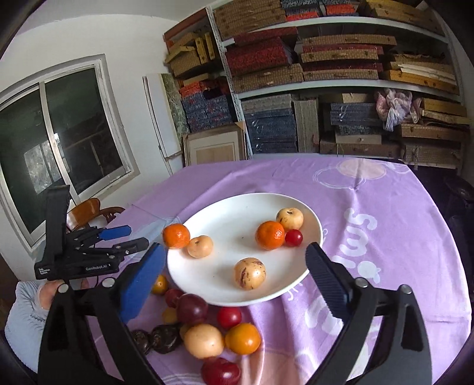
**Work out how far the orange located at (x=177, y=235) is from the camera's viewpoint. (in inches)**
10.9

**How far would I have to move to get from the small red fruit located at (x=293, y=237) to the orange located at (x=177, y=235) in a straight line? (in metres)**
0.182

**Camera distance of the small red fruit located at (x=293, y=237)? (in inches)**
10.2

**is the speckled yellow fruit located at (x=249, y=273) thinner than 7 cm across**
Yes.

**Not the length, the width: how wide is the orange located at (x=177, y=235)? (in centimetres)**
4.6

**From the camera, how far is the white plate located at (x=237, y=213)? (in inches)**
15.1

